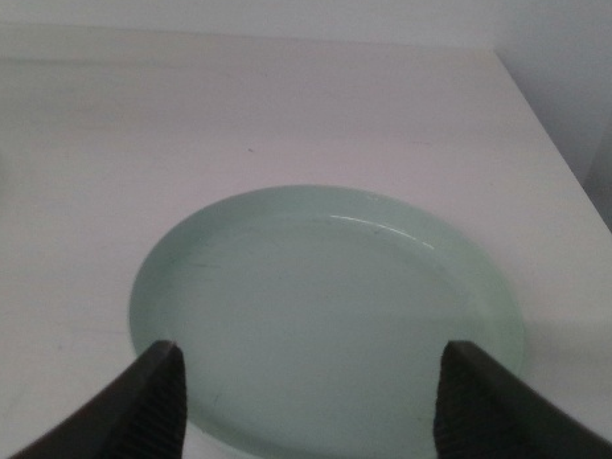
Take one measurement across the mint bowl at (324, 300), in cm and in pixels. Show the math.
Actual span ≈ 18.7 cm
Edge pixels: (130, 322), (521, 322)
Apparent span = 521 − 130 = 391 px
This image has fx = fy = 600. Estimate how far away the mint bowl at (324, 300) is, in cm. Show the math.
Depth = focal length × actual span / apparent span = 600 × 18.7 / 391 = 28.7 cm
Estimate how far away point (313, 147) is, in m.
0.441
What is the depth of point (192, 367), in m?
0.277
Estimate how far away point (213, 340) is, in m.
0.290
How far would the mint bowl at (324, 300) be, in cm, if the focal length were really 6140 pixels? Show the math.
Depth = focal length × actual span / apparent span = 6140 × 18.7 / 391 = 293.7 cm
